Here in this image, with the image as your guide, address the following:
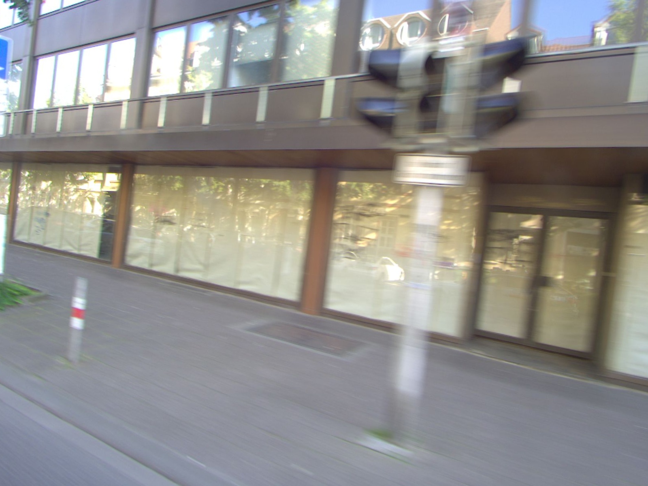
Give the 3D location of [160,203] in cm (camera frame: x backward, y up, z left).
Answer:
(-991, 96, 415)

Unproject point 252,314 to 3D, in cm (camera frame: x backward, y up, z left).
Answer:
(-704, -122, 129)

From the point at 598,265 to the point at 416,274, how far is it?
2.79 meters

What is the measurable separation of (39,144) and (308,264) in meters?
8.03

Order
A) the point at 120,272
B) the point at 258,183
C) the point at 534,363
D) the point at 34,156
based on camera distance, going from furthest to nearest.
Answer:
the point at 34,156 > the point at 120,272 > the point at 258,183 > the point at 534,363

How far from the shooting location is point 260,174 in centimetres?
851

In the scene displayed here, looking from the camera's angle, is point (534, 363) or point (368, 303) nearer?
point (534, 363)

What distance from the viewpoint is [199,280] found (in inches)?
355

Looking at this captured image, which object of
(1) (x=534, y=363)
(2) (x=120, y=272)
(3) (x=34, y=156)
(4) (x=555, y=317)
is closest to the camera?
(1) (x=534, y=363)

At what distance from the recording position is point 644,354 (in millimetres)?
5476

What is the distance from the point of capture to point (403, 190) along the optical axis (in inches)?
279

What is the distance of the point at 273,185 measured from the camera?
832cm

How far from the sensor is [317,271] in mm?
7632

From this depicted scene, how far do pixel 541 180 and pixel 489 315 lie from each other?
237cm

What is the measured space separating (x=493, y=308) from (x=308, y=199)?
3900mm

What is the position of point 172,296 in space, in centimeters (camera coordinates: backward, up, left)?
(-776, -101, 302)

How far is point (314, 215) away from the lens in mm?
7779

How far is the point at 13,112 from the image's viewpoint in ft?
37.0

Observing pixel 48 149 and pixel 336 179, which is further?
pixel 48 149

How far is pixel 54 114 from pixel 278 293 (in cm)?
1007

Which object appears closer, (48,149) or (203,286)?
(203,286)

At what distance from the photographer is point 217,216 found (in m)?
8.99

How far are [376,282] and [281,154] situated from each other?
2.77m
